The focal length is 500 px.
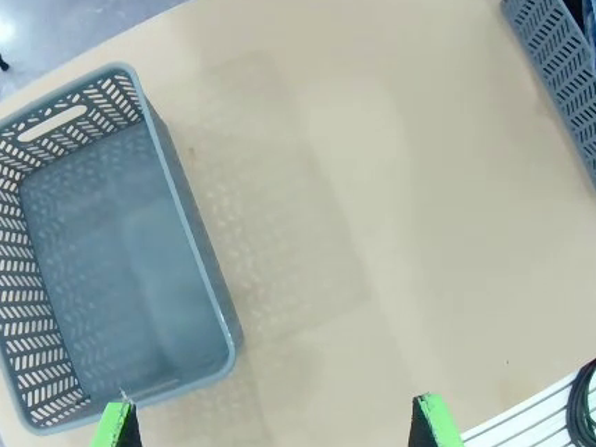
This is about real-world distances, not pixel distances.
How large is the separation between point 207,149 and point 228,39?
0.14 m

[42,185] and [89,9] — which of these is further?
[89,9]

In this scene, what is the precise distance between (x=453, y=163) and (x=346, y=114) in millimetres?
130

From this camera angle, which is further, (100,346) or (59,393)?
(100,346)

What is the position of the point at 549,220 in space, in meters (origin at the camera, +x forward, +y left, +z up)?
(0.527, -0.288, 0.007)

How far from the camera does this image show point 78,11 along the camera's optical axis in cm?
152.9

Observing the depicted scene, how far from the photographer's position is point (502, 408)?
503mm

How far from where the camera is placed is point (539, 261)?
1.713 ft

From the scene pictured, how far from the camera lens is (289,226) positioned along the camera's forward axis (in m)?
0.54

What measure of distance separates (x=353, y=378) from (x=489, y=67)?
1.283ft

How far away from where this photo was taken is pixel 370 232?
53.2 centimetres

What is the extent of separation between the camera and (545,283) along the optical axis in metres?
0.52

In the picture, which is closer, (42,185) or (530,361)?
(530,361)

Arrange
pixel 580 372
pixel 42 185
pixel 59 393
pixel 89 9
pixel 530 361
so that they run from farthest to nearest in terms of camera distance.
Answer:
pixel 89 9
pixel 580 372
pixel 42 185
pixel 530 361
pixel 59 393

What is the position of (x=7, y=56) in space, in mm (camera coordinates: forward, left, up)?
(1521, 1025, 616)

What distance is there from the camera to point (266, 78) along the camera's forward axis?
0.56 metres

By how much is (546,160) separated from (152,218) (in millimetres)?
457

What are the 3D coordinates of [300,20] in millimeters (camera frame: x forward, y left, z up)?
(567, -6, 243)

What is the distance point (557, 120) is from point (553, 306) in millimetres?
219

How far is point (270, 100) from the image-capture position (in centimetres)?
55.5

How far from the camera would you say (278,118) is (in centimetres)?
55.2

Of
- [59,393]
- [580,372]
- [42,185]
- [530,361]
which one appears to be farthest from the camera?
[580,372]

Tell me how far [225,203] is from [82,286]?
19.0 centimetres
